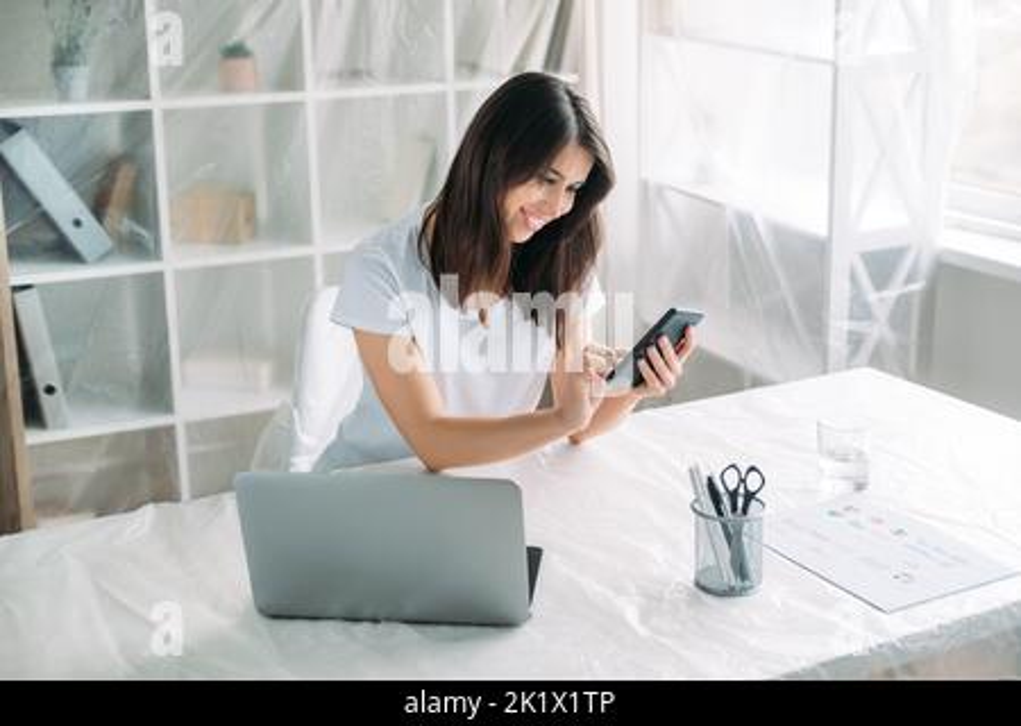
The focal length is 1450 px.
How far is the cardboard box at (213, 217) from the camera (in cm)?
309.2
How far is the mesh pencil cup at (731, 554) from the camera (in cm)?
156.2
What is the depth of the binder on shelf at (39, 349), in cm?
293.2
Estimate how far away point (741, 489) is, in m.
1.57
